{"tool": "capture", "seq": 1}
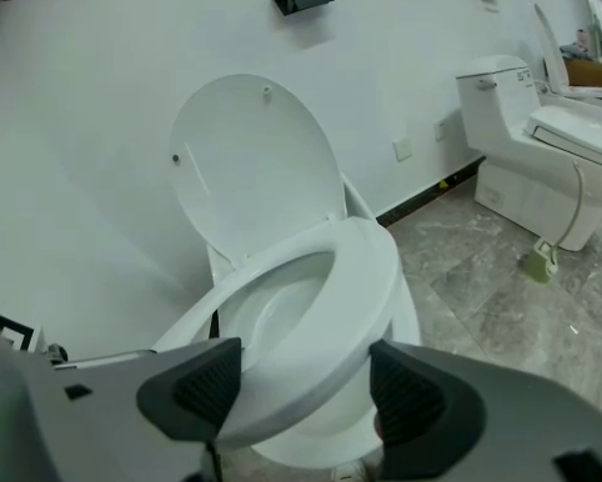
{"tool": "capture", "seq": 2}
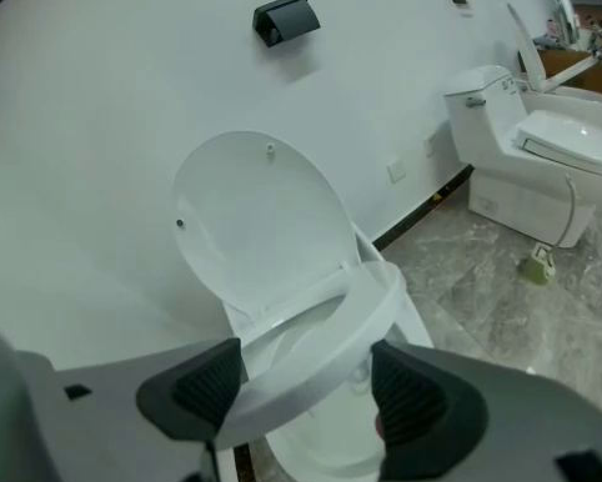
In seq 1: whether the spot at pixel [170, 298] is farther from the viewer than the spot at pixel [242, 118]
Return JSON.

{"result": true}

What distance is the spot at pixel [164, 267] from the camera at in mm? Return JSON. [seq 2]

{"result_mm": 679}

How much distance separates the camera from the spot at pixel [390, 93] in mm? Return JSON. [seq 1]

{"result_mm": 604}

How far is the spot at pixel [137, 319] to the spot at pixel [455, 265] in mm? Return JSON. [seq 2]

{"result_mm": 1363}

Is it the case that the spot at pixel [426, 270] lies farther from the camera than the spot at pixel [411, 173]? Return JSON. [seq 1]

{"result": false}

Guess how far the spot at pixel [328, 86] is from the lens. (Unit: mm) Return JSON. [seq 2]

{"result_mm": 556}

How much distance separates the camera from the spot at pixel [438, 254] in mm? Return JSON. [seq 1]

{"result_mm": 688}

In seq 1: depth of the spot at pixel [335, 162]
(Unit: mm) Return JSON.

{"result_mm": 362}

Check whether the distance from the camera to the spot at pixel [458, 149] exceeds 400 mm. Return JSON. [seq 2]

{"result": true}

